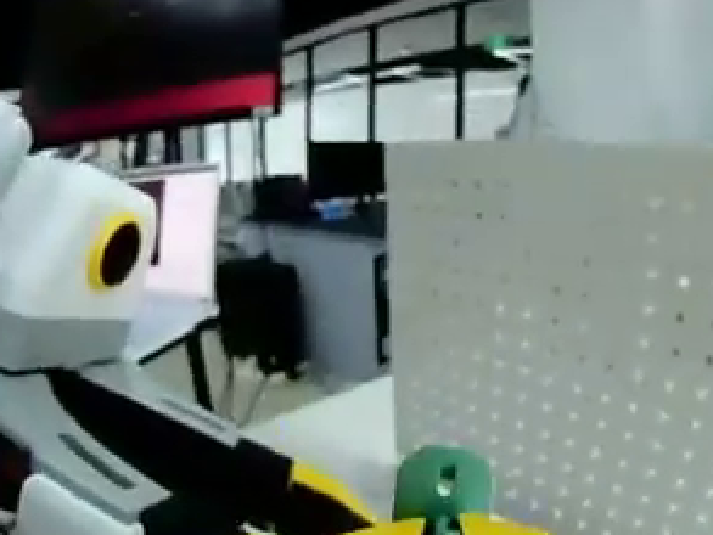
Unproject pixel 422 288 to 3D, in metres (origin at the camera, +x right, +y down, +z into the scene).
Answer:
(0.063, 0.020, 0.494)

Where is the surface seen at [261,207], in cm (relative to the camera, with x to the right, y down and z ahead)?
(-59.4, -36.7, 315.7)

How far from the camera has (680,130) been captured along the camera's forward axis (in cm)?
228.5

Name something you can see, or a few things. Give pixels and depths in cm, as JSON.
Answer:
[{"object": "green hook", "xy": [444, 490], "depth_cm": 12.0}]

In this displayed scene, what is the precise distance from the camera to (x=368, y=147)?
316.5 centimetres

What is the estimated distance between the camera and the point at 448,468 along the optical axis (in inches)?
4.91

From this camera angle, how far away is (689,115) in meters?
2.23

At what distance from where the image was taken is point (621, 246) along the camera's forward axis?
1.068ft

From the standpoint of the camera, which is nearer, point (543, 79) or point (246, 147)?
point (543, 79)

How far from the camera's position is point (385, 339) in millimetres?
2422

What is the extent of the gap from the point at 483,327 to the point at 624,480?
0.18 meters

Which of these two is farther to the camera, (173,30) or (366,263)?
(366,263)

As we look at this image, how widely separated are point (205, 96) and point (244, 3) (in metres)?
0.14

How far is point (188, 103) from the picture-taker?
71.0 centimetres

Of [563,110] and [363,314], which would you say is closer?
[363,314]

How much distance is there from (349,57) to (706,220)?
508.9 centimetres

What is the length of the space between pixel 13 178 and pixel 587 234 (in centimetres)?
34.7

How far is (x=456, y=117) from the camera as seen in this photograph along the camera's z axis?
401.3cm
